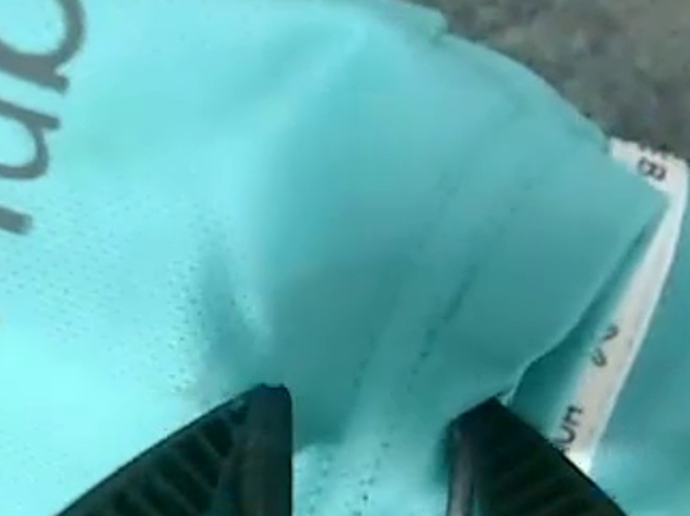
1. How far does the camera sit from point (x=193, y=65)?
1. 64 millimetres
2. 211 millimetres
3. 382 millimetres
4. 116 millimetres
4
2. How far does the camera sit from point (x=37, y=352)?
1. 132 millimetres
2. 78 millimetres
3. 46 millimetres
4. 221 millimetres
1
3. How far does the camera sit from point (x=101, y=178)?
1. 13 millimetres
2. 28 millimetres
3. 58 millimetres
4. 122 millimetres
4
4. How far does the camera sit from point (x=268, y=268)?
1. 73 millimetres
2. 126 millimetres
2
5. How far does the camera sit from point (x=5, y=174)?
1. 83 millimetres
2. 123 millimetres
2
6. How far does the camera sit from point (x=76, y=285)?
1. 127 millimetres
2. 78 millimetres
1
